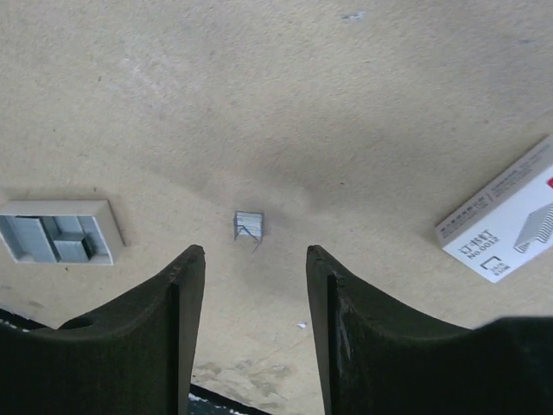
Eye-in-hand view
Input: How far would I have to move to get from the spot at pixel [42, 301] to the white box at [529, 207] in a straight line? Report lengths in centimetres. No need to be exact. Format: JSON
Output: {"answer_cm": 25}
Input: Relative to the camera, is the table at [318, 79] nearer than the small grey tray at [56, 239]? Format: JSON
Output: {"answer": true}
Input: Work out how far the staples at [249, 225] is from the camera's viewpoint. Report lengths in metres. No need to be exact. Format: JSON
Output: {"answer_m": 0.17}
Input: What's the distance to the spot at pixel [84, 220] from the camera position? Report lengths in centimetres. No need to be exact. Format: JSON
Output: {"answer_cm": 17}
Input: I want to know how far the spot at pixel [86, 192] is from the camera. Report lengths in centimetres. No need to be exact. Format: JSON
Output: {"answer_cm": 17}
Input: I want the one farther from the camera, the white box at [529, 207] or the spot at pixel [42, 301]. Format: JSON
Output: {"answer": "spot at pixel [42, 301]"}
